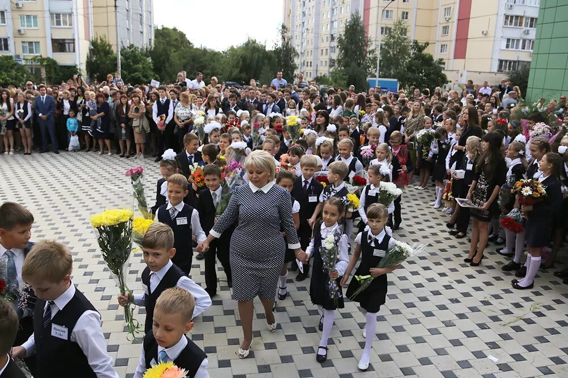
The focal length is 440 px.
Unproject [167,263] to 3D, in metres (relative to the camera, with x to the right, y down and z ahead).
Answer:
(-0.86, 0.55, 3.21)

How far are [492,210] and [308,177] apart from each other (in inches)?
110

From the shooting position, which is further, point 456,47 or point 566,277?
point 456,47

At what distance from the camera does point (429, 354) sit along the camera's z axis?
14.1 feet

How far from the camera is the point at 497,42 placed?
42250 millimetres

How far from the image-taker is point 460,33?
153ft

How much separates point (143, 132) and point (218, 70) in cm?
3387

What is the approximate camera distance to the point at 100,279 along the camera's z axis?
562 cm

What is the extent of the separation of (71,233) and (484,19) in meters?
46.2

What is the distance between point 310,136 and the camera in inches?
293

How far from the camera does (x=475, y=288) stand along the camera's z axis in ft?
18.8

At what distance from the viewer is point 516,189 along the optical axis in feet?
18.4

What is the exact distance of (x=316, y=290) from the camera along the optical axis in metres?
4.25

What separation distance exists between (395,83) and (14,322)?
31564 mm

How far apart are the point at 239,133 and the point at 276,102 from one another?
5404mm

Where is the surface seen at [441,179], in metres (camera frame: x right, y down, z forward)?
(3.29, -0.19, 9.13)

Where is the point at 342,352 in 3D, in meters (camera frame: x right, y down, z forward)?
(0.57, 1.61, 4.32)

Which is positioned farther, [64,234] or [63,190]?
[63,190]

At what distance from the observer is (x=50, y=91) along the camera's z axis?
43.9 feet

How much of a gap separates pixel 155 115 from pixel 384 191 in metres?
8.31

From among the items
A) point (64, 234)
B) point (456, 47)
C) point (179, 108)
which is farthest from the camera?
point (456, 47)

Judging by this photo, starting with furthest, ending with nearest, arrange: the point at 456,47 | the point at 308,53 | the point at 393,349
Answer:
the point at 308,53 > the point at 456,47 > the point at 393,349

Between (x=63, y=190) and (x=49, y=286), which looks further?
(x=63, y=190)
